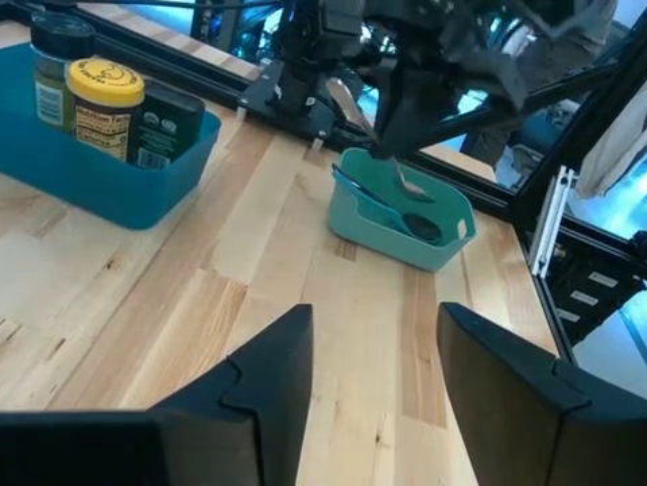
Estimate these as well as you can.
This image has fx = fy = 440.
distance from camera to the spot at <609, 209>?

Approx. 2977 millimeters

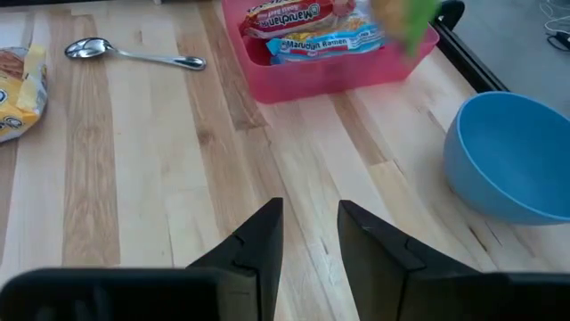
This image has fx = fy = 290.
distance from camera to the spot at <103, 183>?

Approx. 290 millimeters

